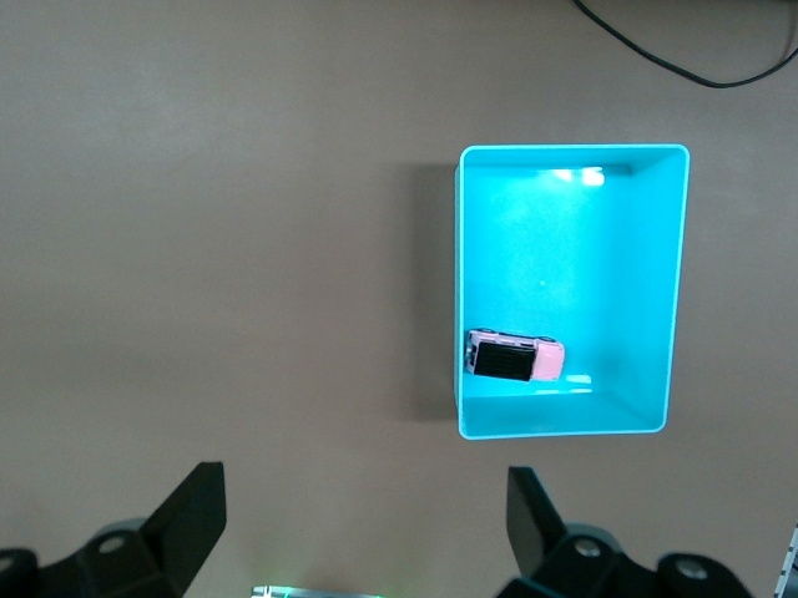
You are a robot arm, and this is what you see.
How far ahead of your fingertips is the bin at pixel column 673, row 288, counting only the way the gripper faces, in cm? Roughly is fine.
33 centimeters

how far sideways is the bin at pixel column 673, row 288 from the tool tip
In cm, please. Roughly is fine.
right by 29 centimeters

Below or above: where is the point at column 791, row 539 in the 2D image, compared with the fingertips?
below

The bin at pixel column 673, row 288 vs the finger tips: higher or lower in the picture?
higher

